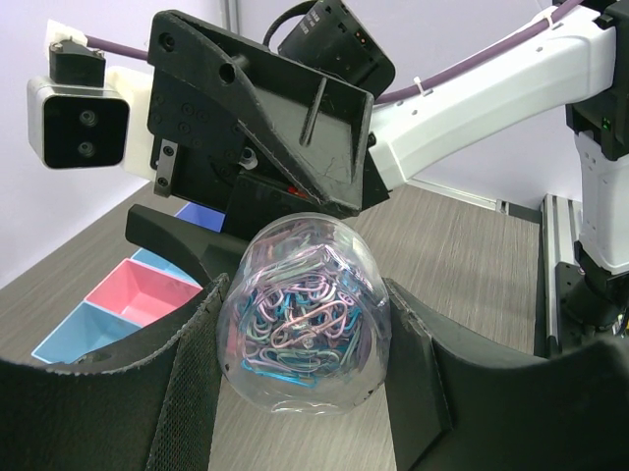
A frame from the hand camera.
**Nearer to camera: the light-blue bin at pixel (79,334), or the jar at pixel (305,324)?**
The jar.

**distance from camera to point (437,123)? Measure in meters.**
0.284 meters.

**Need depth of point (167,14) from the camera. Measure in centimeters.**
15.8 centimeters.

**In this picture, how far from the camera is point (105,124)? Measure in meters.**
0.202 meters.

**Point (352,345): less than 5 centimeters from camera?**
No.

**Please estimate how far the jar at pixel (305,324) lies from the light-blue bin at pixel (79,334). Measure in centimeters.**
44.6 centimeters.

